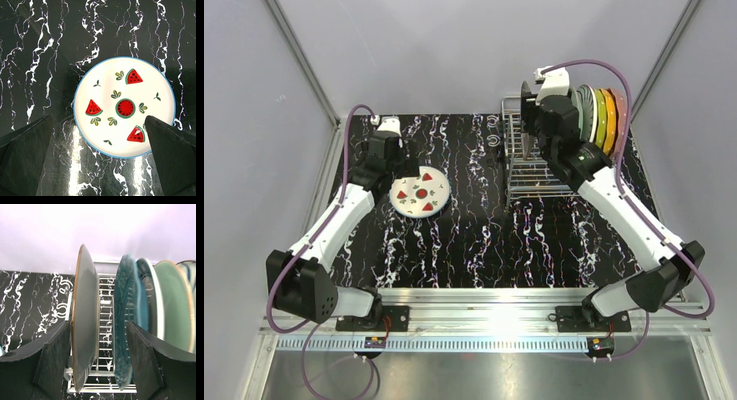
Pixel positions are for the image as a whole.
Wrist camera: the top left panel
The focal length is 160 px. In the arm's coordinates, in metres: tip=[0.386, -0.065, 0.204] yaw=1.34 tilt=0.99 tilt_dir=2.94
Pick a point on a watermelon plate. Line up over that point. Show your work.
Watermelon plate: at (124, 107)
Where the gripper would land: (104, 120)
Error right in the picture ≈ 0.042 m
Error up in the picture ≈ 0.028 m
Picture right, in the arm's axes = (cos(yaw), sin(yaw)) = (cos(1.34), sin(1.34)) = (0.229, 0.973)
Picture up, in the arm's axes = (-sin(yaw), cos(yaw)) = (-0.973, 0.229)
Move = error right × picture right + error up × picture up = 0.042 × (0.229, 0.973) + 0.028 × (-0.973, 0.229) = (-0.018, 0.047) m
Goal = tip + move = (0.386, -0.065) + (-0.018, 0.047) = (0.368, -0.018) m
Length of the move = √((-0.018)² + 0.047²) = 0.050 m
Lined up already (within 0.02 m)? 0.050 ≥ 0.02, so no
